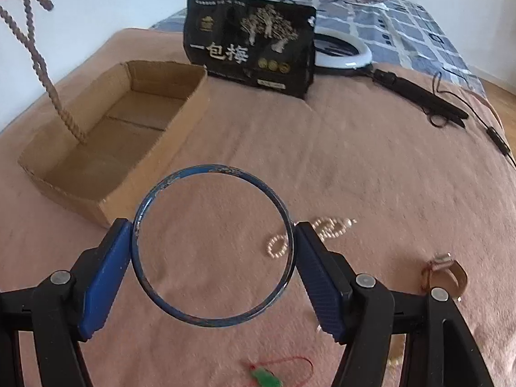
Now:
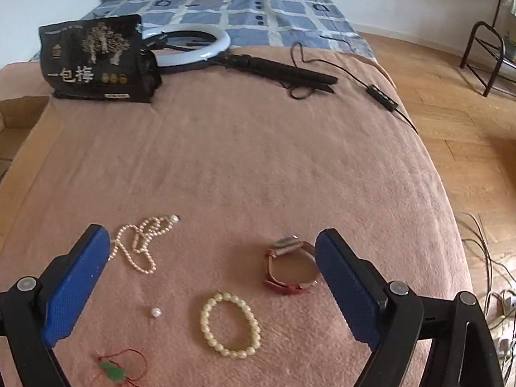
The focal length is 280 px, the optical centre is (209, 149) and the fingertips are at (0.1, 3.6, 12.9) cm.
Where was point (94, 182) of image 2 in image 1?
[255, 169]
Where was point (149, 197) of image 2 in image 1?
[319, 196]
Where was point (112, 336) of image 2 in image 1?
[271, 341]
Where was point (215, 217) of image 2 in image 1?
[382, 227]
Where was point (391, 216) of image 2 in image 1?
[505, 251]
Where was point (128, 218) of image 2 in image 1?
[298, 214]
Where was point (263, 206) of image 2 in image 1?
[420, 223]
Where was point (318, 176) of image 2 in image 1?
[458, 203]
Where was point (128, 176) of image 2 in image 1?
[293, 169]
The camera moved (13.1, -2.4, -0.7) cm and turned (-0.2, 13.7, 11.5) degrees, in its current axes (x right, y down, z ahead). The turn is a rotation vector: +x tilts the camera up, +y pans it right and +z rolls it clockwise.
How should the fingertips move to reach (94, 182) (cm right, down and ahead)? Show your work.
Match in image 1: (255, 169)
Lens distortion: too large to triangulate
Depth ≈ 34.5 cm
Right of the camera ≈ -15.2 cm
Down from the camera ≈ 4.4 cm
Offset = (right, down, depth) − fingertips = (-15.2, 4.4, 34.5) − (0.1, 3.6, 12.9) = (-15.3, 0.8, 21.6) cm
Between the fingers? no
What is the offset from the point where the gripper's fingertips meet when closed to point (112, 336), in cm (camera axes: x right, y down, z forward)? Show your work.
Match in image 1: (271, 341)
Lens distortion: too large to triangulate
Depth ≈ 21.2 cm
Right of the camera ≈ -9.3 cm
Down from the camera ≈ 17.9 cm
Offset = (right, down, depth) − fingertips = (-9.3, 17.9, 21.2) − (0.1, 3.6, 12.9) = (-9.4, 14.3, 8.3) cm
Between the fingers? no
